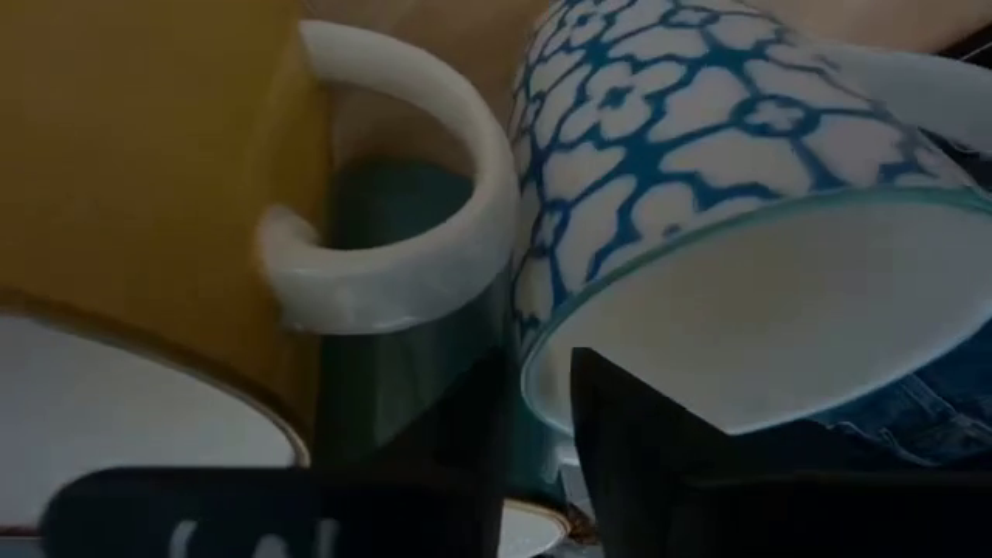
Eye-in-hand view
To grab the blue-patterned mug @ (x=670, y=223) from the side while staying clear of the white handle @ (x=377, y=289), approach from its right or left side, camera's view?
Right
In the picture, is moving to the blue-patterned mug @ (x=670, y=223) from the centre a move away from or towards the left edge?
Away from
